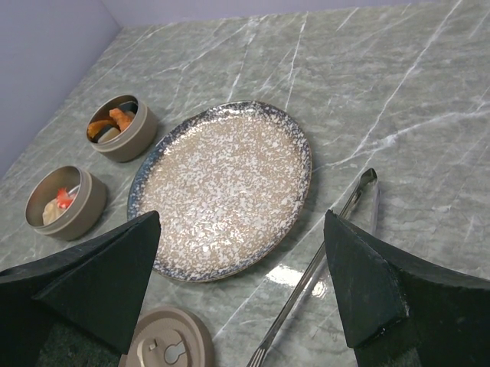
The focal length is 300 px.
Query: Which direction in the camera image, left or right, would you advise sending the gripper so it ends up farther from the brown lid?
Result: Right
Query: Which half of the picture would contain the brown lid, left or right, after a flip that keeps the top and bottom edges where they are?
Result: Right
